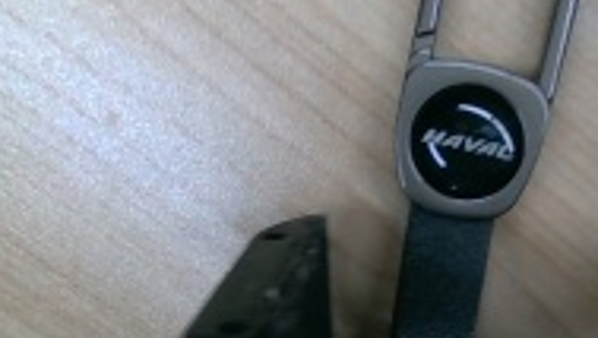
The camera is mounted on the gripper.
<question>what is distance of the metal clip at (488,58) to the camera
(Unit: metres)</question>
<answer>about 0.099 metres</answer>
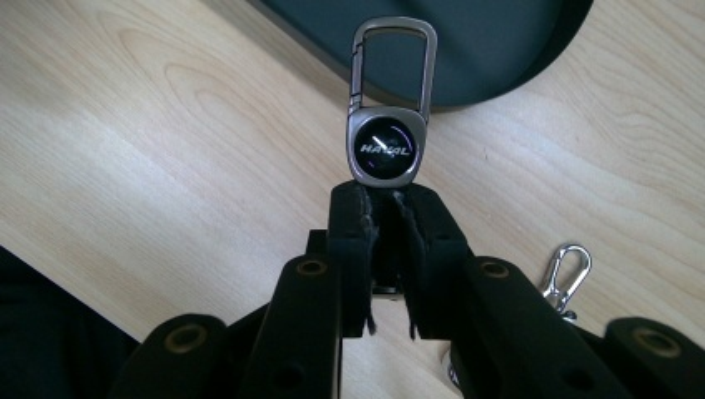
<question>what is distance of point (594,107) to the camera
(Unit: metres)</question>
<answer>about 0.212 metres</answer>
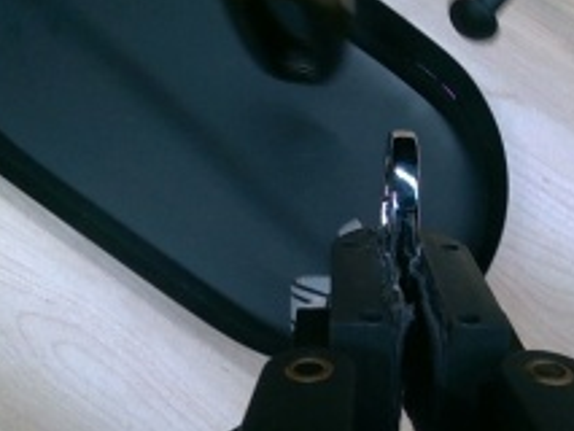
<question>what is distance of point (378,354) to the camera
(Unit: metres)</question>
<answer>about 0.078 metres</answer>
